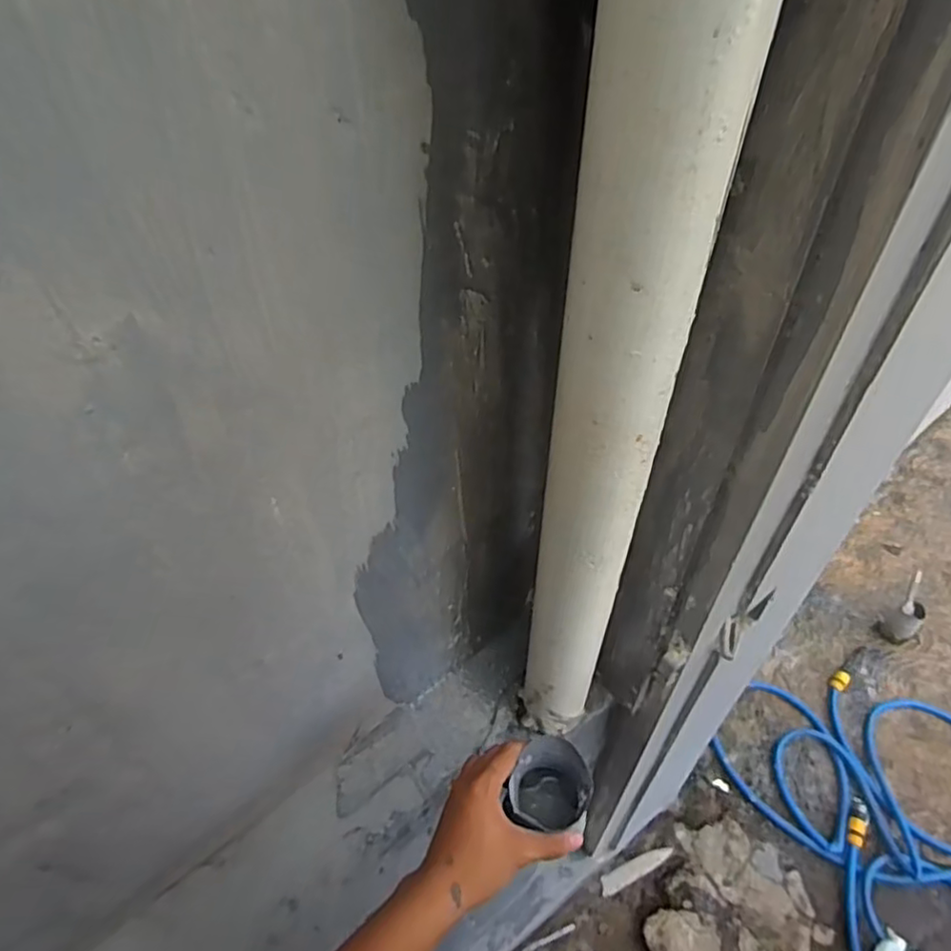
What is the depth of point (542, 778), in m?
0.552
